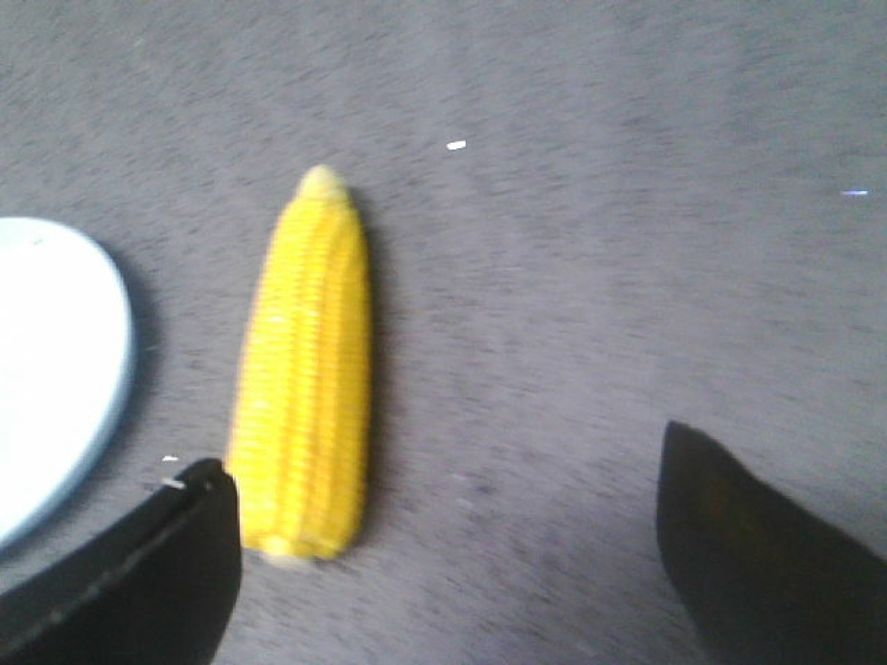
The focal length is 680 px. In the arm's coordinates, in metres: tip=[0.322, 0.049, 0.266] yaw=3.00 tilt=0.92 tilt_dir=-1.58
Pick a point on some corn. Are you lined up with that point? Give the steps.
Corn: at (297, 450)
Spot straight below the gripper: (535, 629)
Gap right in the image ≈ -0.077 m
Gap up in the image ≈ 0.055 m
Image right, in the arm's axes = (cos(yaw), sin(yaw)) = (cos(3.00), sin(3.00)) = (-0.990, 0.141)
Image up, in the arm's axes = (-sin(yaw), cos(yaw)) = (-0.141, -0.990)
Move = gap right * image right + gap up * image up = -0.077 * (-0.990, 0.141) + 0.055 * (-0.141, -0.990) = (0.068, -0.065) m
New position = tip + move = (0.322, 0.049) + (0.068, -0.065) = (0.390, -0.016) m
Length of the move = sqrt(0.068^2 + (-0.065)^2) = 0.094 m
Lined up (within 0.02 m)? 0.094 >= 0.02, so no
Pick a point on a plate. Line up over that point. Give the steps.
Plate: at (65, 315)
Spot straight below the gripper: (535, 629)
Gap right in the image ≈ -0.220 m
Gap up in the image ≈ 0.149 m
Image right, in the arm's axes = (cos(yaw), sin(yaw)) = (cos(3.00), sin(3.00)) = (-0.990, 0.141)
Image up, in the arm's axes = (-sin(yaw), cos(yaw)) = (-0.141, -0.990)
Move = gap right * image right + gap up * image up = -0.220 * (-0.990, 0.141) + 0.149 * (-0.141, -0.990) = (0.197, -0.179) m
New position = tip + move = (0.322, 0.049) + (0.197, -0.179) = (0.519, -0.130) m
Length of the move = sqrt(0.197^2 + (-0.179)^2) = 0.266 m
Lined up before moving (within 0.02 m)? 0.266 >= 0.02, so no
